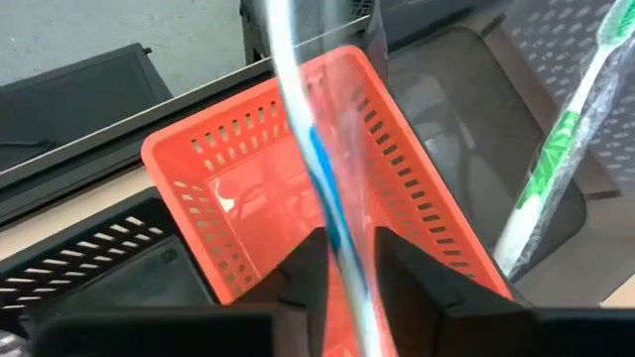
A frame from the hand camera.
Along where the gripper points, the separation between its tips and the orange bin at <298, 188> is 0.09 metres.
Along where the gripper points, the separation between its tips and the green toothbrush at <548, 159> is 0.08 metres.
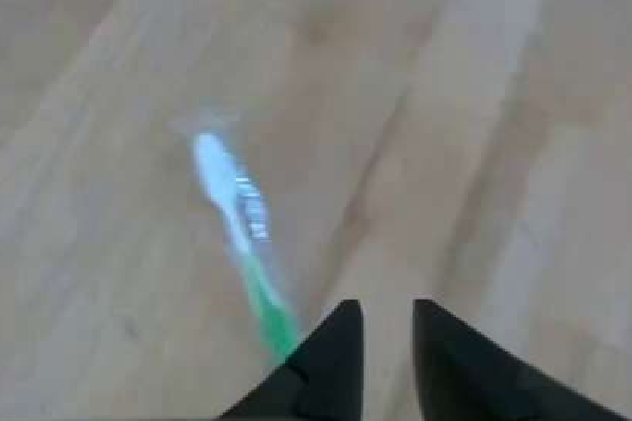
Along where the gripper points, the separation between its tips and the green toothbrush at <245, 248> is 0.10 metres.
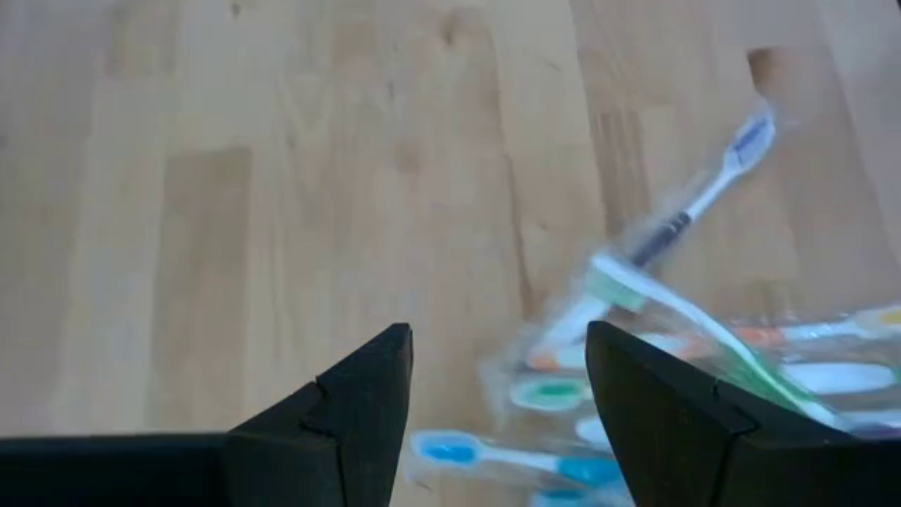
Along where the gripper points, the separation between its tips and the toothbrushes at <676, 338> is 0.08 metres.
